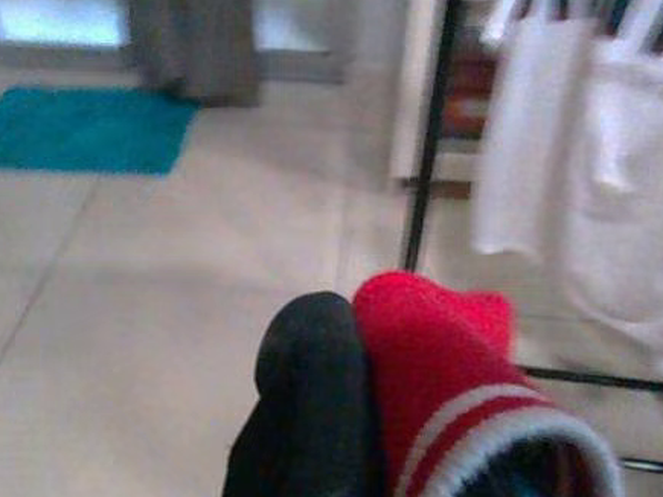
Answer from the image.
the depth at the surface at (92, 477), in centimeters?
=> 83.5
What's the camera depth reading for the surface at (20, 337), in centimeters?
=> 98.9
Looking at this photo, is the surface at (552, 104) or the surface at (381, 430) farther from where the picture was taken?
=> surface at (552, 104)
